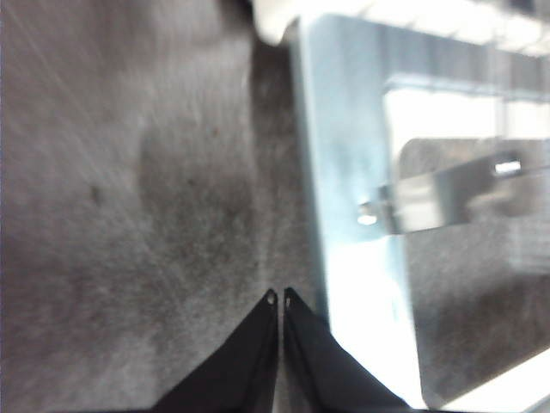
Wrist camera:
(1) How far does the camera sit from the grey table near <129, 216>? Round it.
Solution: Approx. 12 centimeters.
(2) How far are the lowered door near <353, 172> and the point at <143, 208> from each other? Round it.
Solution: Approx. 8 centimeters.
(3) How far is the point at <346, 288> to the grey table near <129, 216>? Round it.
Solution: Approx. 8 centimeters.
